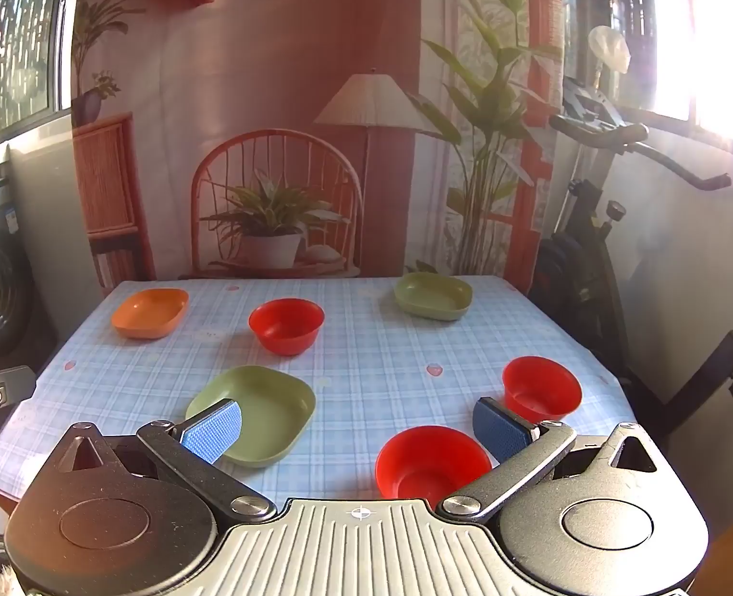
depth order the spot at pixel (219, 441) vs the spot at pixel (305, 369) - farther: the spot at pixel (305, 369)
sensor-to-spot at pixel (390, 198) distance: 841 mm
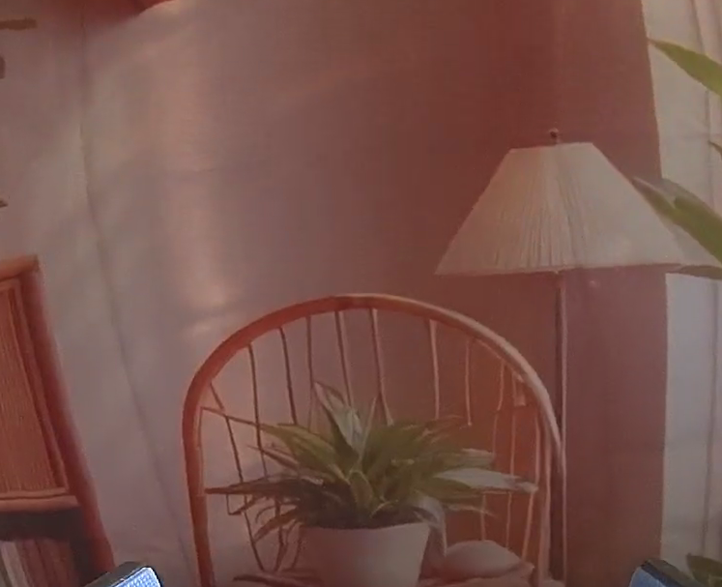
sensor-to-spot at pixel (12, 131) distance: 756 mm
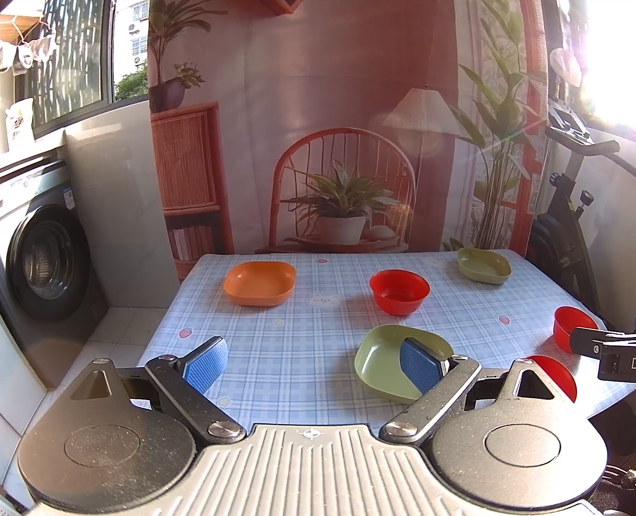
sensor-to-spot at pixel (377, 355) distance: 402 mm
